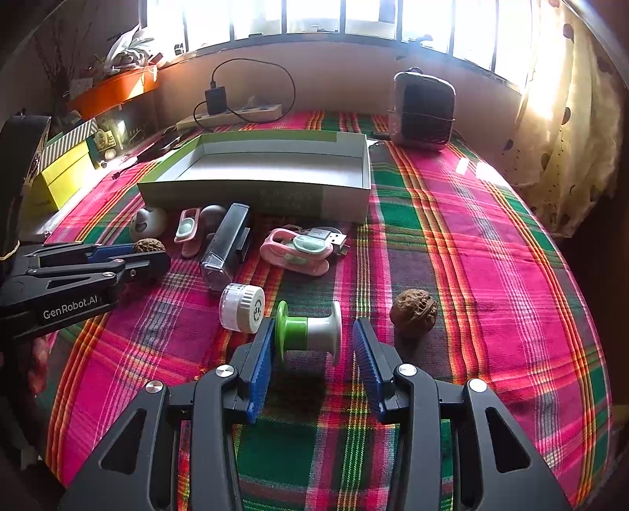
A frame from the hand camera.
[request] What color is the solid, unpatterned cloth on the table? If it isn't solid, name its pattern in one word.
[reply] Plaid
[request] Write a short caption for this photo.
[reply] A robotic gripper approaches a spool on a cluttered table by a window.
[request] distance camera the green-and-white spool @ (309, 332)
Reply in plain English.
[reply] It's roughly 10.5 cm from the lens.
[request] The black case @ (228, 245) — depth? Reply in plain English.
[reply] It's 15.2 cm away.
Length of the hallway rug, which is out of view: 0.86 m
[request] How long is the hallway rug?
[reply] 0.86 m
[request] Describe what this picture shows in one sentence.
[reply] Black gripper jaws with blue inner edges reach toward a green-and-white spool on a table with a plaid cloth, where small gadgets, brown walnut-like objects and an open shallow box also sit near a window.
